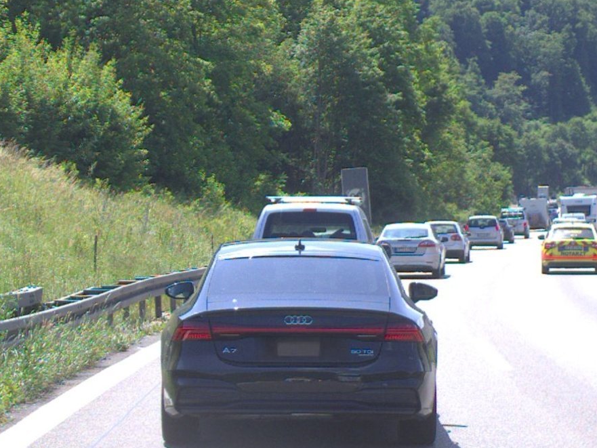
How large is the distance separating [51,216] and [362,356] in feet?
126

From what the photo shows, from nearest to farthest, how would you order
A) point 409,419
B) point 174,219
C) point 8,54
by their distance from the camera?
point 409,419 → point 174,219 → point 8,54

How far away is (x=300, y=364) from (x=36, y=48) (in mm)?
65773

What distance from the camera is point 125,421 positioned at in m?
17.9

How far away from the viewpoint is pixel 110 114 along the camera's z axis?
261 ft

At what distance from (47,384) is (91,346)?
9.31 feet

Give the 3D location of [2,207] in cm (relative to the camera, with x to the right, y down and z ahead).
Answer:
(-591, -34, 4628)

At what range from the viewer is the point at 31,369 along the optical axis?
64.0 ft

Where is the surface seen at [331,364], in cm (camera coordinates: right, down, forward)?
(21, 89, 1471)

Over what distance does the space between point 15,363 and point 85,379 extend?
272 centimetres

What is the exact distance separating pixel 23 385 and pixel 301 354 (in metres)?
3.84

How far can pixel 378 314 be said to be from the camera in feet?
48.2

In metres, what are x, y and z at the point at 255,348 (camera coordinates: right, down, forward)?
(-0.28, 0.79, 14.74)

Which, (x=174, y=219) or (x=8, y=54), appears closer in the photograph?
(x=174, y=219)

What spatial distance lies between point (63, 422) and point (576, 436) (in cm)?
394

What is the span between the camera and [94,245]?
51716 mm

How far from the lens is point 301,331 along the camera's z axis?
14.7m

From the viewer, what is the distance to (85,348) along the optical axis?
73.8ft

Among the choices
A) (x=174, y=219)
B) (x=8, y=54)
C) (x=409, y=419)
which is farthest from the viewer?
(x=8, y=54)

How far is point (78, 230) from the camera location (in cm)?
5270

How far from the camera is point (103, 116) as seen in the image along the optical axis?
260 ft

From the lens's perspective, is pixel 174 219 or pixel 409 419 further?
pixel 174 219
